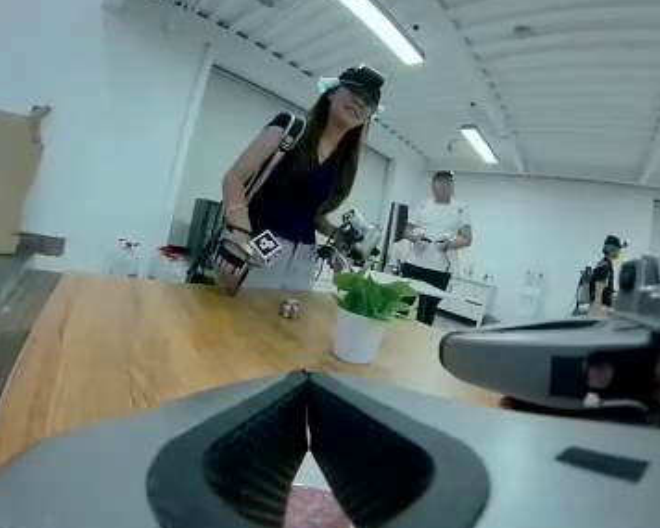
i need the depth for the spot at pixel (x=508, y=162) -> The depth is 13.2 feet.
camera to the spot at pixel (x=544, y=171) distance pls -> It's roughly 12.4 feet from the lens.
Estimate the true distance between the spot at pixel (x=551, y=115) and the spot at pixel (x=167, y=204). -> My estimate is 14.5 feet.
Camera distance of the spot at pixel (x=551, y=115)? -> Estimated at 8.5 feet.
Distance of the spot at pixel (x=466, y=62) from the lens? -> I'd say 6.5 feet.
Is the spot at pixel (x=531, y=128) further away from the camera than the spot at pixel (x=63, y=152)? -> yes
what is distance of the spot at pixel (x=167, y=204) to the camera -> Approximately 8.1 feet.
